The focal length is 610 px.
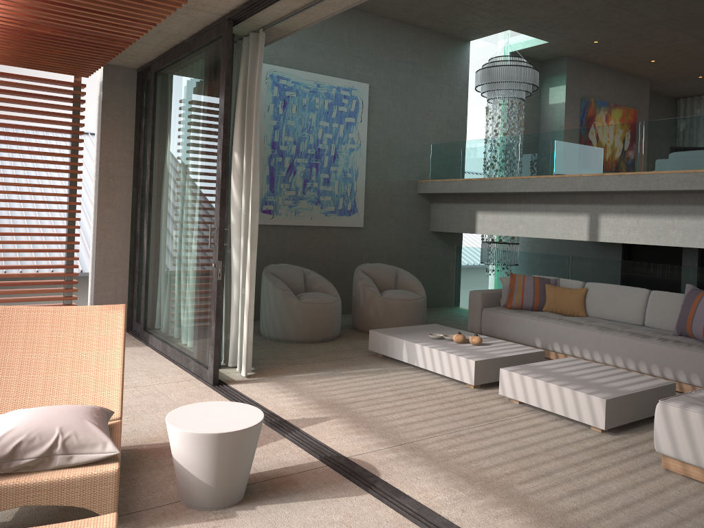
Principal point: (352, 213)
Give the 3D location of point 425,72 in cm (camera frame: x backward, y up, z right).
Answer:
(-933, 216, 112)

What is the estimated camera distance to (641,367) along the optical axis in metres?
5.36

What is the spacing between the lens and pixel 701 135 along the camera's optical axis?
6.09 metres

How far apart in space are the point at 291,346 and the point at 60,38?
3609mm

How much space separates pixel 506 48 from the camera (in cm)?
1048

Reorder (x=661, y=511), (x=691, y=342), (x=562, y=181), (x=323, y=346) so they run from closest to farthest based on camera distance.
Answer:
(x=661, y=511) < (x=691, y=342) < (x=323, y=346) < (x=562, y=181)

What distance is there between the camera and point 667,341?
527cm

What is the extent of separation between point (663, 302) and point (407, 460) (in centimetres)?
377

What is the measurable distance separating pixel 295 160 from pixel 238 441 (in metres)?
5.48

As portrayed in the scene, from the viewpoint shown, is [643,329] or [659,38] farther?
[659,38]

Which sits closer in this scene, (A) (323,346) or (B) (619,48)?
(A) (323,346)

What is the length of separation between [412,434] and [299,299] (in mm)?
2947

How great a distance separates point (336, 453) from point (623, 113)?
10.0 meters

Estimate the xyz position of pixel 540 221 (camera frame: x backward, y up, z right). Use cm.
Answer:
(-776, -11, 240)

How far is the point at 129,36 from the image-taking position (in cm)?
491

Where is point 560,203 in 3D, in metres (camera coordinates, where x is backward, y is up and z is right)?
(-7.52, 0.11, 2.58)

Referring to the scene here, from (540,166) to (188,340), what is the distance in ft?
15.8

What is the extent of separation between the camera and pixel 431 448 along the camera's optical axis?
3.67 metres

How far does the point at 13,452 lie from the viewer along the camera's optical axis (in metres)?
2.52

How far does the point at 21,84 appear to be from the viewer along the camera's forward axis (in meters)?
6.25

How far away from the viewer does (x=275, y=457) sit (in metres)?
3.49

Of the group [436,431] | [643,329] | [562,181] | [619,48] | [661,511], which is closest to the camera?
[661,511]

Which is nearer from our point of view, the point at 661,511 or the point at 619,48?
the point at 661,511
